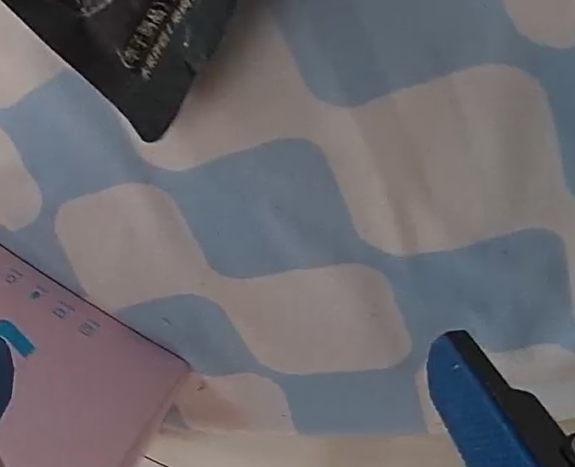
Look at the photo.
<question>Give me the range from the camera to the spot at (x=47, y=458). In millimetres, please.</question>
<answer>approximately 179 millimetres</answer>
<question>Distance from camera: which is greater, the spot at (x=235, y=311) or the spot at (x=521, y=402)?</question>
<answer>the spot at (x=235, y=311)</answer>
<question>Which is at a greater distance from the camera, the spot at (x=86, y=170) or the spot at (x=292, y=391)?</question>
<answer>the spot at (x=292, y=391)</answer>
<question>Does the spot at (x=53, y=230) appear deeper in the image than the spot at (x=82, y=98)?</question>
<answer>yes</answer>
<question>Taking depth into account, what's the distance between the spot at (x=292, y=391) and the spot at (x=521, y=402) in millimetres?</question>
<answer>approximately 174 millimetres</answer>
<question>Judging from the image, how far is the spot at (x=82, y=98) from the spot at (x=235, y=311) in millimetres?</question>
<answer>approximately 113 millimetres</answer>
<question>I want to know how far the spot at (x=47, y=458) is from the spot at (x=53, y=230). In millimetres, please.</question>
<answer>approximately 115 millimetres</answer>
